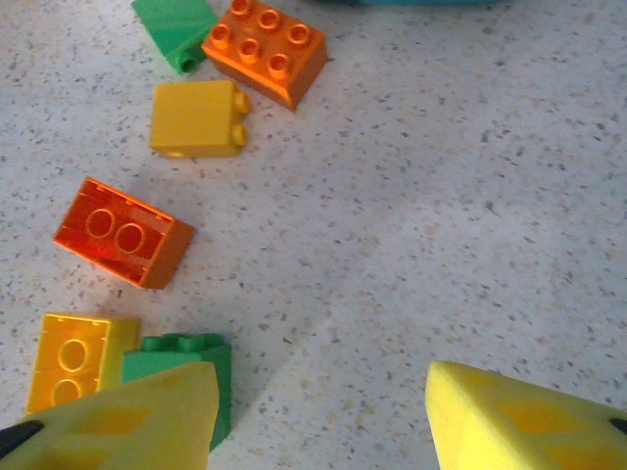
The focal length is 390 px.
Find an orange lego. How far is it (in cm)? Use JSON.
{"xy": [258, 44], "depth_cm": 16.5}
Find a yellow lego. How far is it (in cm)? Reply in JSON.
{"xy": [197, 117], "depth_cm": 17.3}
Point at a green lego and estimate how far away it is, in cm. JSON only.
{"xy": [160, 352], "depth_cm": 14.0}
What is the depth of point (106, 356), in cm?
15.1
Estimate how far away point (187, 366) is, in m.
0.09
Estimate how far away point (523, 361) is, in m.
0.15
